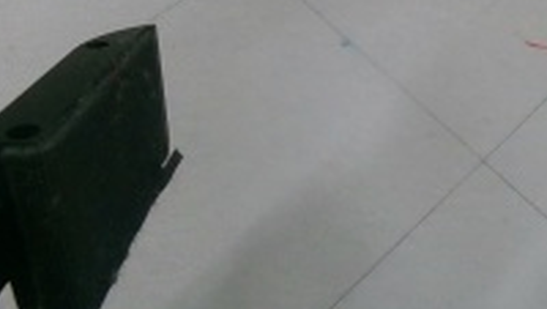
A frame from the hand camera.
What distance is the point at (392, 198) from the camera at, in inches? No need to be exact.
6 in
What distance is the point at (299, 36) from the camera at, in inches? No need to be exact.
7 in
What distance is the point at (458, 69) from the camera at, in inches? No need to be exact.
6 in
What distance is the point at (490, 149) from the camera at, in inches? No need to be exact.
6 in
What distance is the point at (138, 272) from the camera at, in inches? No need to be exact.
6 in
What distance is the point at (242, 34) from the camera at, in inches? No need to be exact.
7 in
